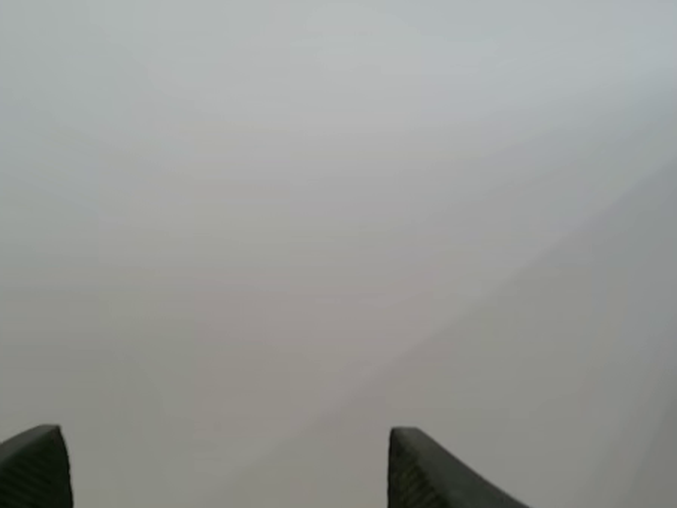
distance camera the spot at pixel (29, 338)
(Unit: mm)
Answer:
That's 391 mm.
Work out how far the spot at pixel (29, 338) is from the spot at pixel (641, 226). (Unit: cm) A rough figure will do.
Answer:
My estimate is 45 cm.
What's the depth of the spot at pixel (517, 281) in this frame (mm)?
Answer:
I'd estimate 436 mm.
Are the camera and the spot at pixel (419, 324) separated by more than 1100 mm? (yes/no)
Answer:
No
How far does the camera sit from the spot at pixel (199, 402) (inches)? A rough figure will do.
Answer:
Depth: 16 in.
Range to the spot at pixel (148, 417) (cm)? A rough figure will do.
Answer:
Roughly 41 cm from the viewpoint.
